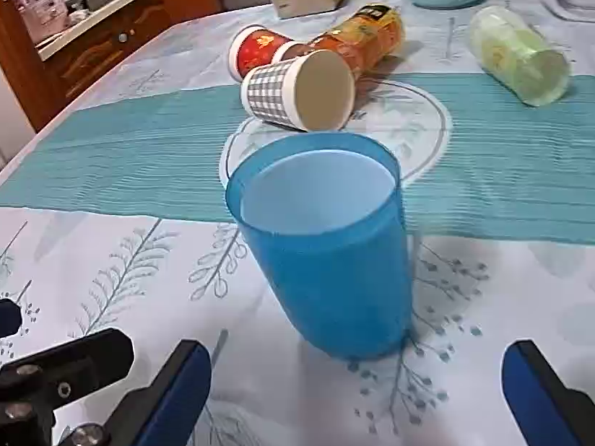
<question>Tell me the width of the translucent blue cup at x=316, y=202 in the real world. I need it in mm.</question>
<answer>Close to 59 millimetres.</answer>
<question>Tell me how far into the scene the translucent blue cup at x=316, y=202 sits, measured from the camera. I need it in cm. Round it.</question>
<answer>It's 17 centimetres away.</answer>
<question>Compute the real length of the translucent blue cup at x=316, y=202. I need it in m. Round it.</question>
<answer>0.11 metres.</answer>
